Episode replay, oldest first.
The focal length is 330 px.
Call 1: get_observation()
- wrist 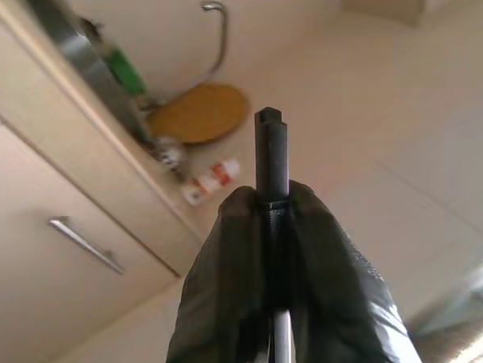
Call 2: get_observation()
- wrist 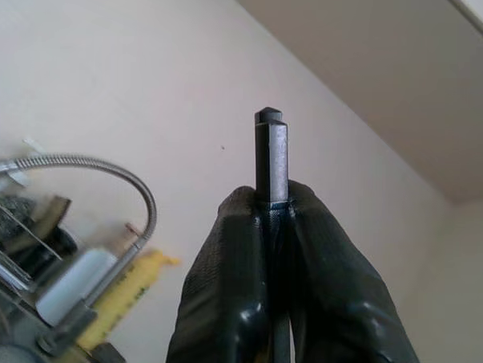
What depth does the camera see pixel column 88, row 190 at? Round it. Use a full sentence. Pixel column 88, row 190 sits 58 cm from the camera.
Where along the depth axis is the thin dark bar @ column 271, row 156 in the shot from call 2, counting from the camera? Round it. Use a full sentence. From where the picture was taken, the thin dark bar @ column 271, row 156 in the shot from call 2 is about 8 cm away.
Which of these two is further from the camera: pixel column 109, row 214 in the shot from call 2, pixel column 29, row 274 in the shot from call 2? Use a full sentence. Comparing pixel column 109, row 214 in the shot from call 2 with pixel column 29, row 274 in the shot from call 2, the object at greater depth is pixel column 109, row 214 in the shot from call 2.
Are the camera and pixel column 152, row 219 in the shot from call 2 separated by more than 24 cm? Yes.
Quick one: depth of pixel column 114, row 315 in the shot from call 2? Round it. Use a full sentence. In camera coordinates, pixel column 114, row 315 in the shot from call 2 has a depth of 52 cm.
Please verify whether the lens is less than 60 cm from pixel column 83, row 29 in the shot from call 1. No.
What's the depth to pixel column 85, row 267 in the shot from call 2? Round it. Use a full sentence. The distance between the camera and pixel column 85, row 267 in the shot from call 2 comes out to 52 cm.
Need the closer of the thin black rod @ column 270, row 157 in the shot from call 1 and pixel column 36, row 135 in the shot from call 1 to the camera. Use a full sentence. The nearer to the camera, of the thin black rod @ column 270, row 157 in the shot from call 1 and pixel column 36, row 135 in the shot from call 1, is the thin black rod @ column 270, row 157 in the shot from call 1.
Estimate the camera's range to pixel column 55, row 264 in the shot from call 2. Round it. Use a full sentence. The range from the camera to pixel column 55, row 264 in the shot from call 2 is 51 cm.
